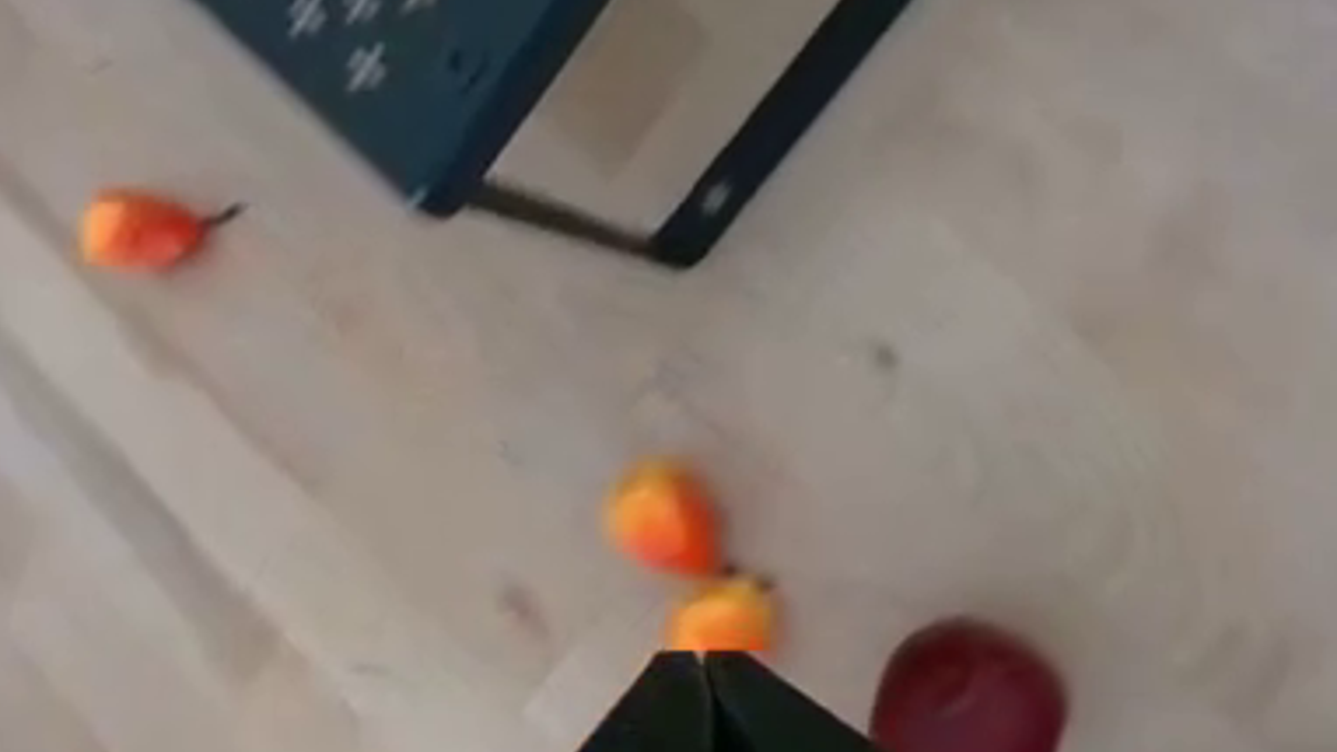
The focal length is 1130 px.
For the dark red round fruit located at (967, 722) to end up at the yellow-red fruit located at (663, 519), does it shift right or left?
Options: left | right
=> left
Is the yellow-red fruit located at (663, 519) narrow enough relative to a 0.07 m gripper opening?
Options: No | Yes
=> Yes
As seen in the frame, should the dark red round fruit located at (967, 722) be carried up or down to reach the yellow-red fruit located at (663, 519)?
Options: down | up
=> up
